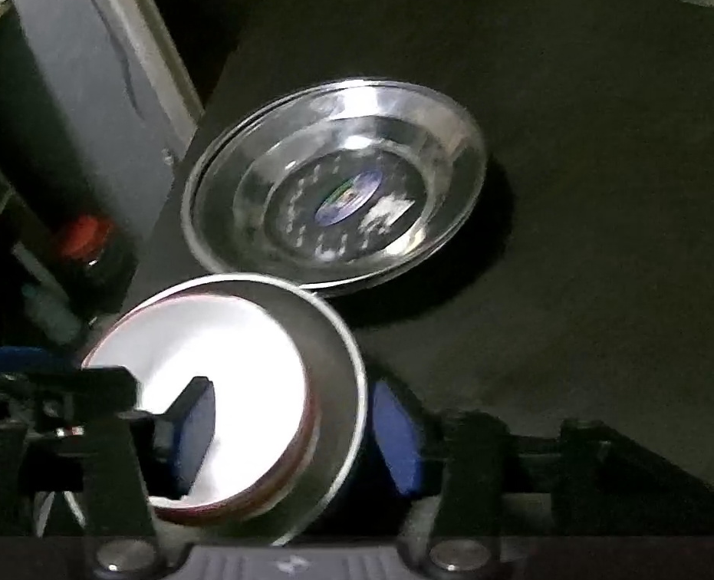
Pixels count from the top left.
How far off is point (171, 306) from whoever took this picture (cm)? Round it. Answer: 21 cm, roughly.
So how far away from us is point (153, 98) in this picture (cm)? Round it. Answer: It's 103 cm away.
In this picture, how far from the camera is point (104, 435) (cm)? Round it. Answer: It's about 8 cm away.
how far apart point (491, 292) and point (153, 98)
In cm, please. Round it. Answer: Looks like 96 cm.
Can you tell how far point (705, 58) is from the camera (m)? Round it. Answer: 0.34 m or so.
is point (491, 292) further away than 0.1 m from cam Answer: yep
